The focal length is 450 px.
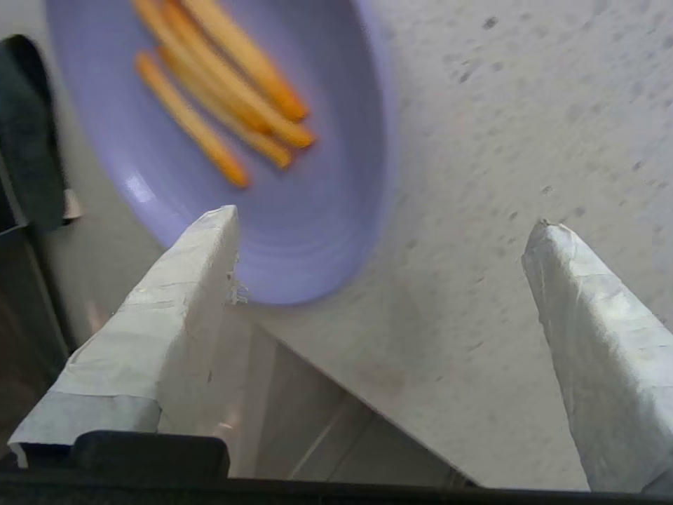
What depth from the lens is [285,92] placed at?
7.35 inches

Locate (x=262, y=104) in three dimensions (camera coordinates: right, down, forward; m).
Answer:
(-0.032, -0.064, 0.194)

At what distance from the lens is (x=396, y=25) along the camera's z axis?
0.157 meters

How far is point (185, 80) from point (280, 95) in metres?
0.057

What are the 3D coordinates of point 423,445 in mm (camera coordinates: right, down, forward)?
(52, 116, 269)

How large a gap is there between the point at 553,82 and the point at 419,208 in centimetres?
6.9

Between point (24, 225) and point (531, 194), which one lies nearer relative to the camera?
point (531, 194)

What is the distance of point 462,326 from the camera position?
208mm

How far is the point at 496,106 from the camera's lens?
0.151 meters

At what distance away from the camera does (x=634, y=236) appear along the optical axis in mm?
147

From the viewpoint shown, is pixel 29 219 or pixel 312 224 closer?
pixel 312 224

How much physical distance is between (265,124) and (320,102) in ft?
0.096

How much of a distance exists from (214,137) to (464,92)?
0.416 ft

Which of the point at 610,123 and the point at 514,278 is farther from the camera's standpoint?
the point at 514,278

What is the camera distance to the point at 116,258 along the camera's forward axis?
0.361 m

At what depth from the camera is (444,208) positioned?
183mm

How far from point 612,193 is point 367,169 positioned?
8.5 cm

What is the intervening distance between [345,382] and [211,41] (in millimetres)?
202

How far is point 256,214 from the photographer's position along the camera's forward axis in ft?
0.780

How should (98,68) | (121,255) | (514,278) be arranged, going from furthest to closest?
(121,255)
(98,68)
(514,278)

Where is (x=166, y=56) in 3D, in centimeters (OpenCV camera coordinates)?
(-8.2, -9.4, 21.7)

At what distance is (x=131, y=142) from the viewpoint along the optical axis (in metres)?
0.250

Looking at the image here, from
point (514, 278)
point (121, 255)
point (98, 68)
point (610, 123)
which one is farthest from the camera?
point (121, 255)
